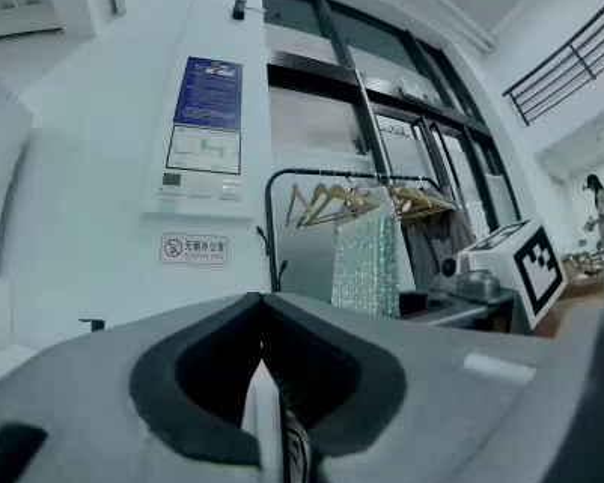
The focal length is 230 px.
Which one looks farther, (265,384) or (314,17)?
(314,17)

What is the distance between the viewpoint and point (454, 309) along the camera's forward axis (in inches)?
5.91

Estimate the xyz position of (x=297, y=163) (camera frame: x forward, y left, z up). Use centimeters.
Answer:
(141.8, 2.1, 50.5)

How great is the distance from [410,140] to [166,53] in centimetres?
220.2

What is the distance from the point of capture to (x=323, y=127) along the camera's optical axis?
1.649 m

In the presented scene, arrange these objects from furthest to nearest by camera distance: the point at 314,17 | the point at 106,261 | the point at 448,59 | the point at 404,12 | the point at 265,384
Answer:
the point at 448,59 > the point at 404,12 > the point at 314,17 > the point at 265,384 > the point at 106,261

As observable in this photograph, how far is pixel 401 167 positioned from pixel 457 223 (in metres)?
1.070

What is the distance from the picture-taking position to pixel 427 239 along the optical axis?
3.921 ft

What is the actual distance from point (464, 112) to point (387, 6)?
2.195 metres

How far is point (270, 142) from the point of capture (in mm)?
956

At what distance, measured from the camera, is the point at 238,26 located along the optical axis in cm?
100.2

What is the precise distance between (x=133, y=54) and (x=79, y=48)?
14.48 inches

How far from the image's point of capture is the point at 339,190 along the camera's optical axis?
94.3cm

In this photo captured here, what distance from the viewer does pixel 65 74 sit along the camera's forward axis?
0.554 metres

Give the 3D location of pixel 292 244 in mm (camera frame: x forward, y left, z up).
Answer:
(1111, 42, -15)

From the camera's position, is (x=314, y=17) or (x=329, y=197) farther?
(x=314, y=17)

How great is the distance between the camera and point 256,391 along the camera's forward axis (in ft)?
2.530

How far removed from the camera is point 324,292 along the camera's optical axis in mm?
1142

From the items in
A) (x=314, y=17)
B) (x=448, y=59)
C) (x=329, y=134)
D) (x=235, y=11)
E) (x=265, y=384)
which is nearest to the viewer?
(x=265, y=384)

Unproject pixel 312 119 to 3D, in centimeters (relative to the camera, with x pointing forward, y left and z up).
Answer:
(162.1, -10.8, 94.6)

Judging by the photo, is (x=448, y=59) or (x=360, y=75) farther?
(x=448, y=59)

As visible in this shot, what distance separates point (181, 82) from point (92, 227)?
782 mm

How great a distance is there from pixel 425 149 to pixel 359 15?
2601 mm
